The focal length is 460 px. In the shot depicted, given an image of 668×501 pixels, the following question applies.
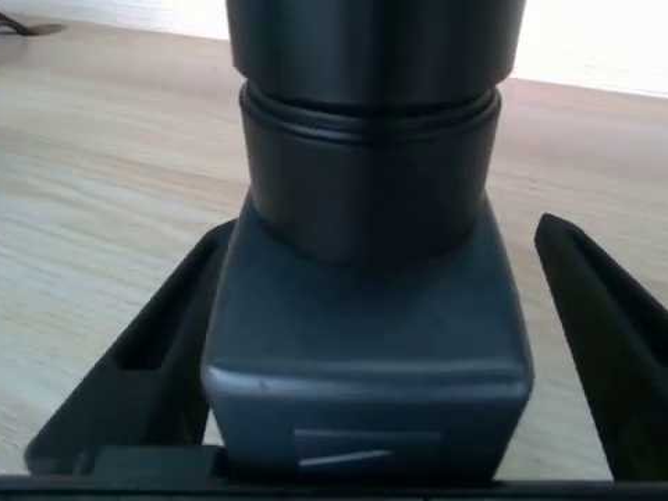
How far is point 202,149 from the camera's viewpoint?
0.292m

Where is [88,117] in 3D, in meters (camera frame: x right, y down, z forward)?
(-0.175, -0.095, 0.334)

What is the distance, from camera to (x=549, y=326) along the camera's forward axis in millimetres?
173

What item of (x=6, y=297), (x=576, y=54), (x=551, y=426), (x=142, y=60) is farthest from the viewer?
(x=142, y=60)

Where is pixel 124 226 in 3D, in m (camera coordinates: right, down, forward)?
(-0.105, -0.012, 0.234)

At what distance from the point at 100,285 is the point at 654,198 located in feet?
0.910

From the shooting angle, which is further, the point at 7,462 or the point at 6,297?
the point at 6,297

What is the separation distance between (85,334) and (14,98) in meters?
0.282

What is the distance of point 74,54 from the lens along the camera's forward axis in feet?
1.456

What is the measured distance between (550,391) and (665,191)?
0.524ft

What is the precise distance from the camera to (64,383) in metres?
0.165

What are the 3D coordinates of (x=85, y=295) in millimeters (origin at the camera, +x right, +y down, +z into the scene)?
(-104, 19, 198)

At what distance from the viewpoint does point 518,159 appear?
10.52 inches

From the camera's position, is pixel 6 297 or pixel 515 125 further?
pixel 515 125

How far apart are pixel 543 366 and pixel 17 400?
7.25 inches

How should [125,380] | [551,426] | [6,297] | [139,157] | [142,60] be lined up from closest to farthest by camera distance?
[125,380]
[551,426]
[6,297]
[139,157]
[142,60]

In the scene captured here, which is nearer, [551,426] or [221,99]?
[551,426]

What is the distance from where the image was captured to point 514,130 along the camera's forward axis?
297mm

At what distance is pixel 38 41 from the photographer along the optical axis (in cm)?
47.9

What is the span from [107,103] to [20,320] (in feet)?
0.722

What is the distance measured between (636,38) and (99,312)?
39.0 centimetres

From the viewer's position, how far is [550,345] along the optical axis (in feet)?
0.545

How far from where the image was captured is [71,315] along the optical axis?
0.190m
